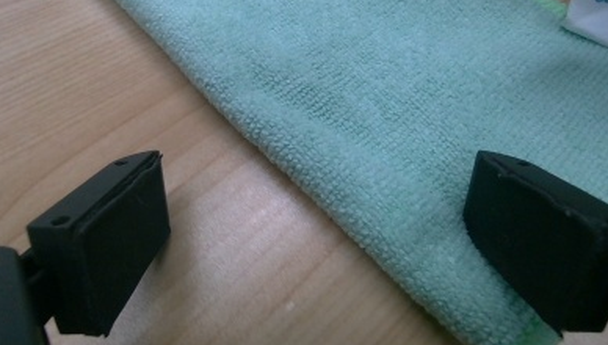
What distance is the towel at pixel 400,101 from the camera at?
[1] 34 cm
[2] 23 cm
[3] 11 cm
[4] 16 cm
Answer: 3
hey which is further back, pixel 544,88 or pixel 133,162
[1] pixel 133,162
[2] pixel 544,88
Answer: 2
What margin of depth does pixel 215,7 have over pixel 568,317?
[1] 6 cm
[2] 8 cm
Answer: 1
